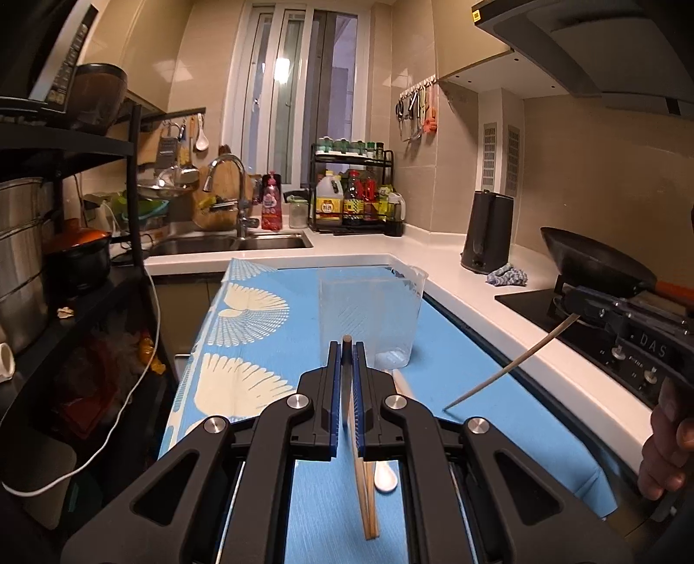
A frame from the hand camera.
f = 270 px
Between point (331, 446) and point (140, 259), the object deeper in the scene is point (140, 259).
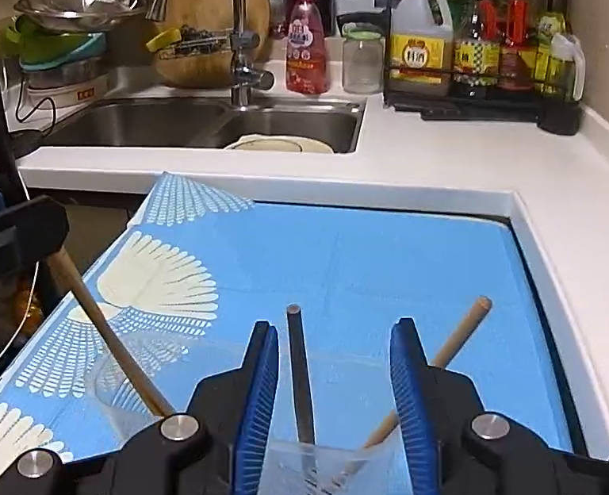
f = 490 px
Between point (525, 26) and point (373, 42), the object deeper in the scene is point (373, 42).
